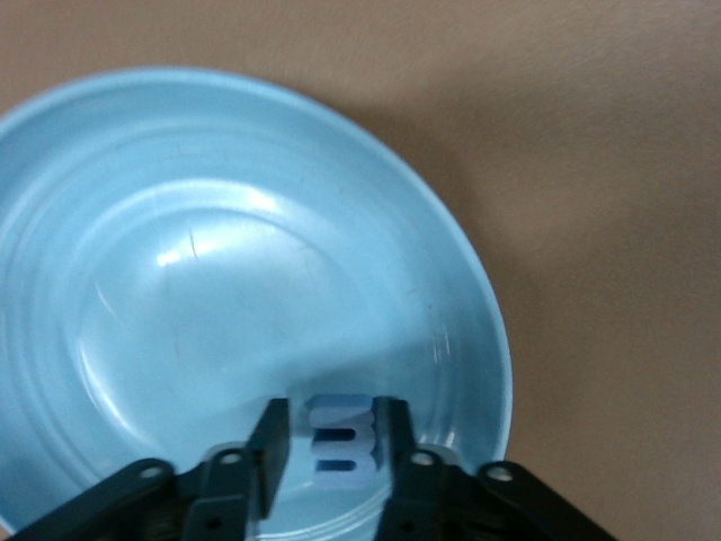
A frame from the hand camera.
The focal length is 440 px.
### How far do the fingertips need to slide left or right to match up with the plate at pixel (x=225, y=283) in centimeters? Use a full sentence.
The side offset from the fingertips to the plate at pixel (x=225, y=283) works out to 3.8 cm left.

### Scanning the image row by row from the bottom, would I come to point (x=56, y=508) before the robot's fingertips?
Yes.

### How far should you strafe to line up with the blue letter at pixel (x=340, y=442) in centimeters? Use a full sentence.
With respect to the gripper tips, the lateral displacement of the blue letter at pixel (x=340, y=442) is 0.2 cm right.

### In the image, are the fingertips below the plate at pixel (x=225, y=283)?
Yes.

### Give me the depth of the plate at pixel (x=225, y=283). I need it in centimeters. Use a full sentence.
The z-distance from the camera to the plate at pixel (x=225, y=283) is 15.2 cm.

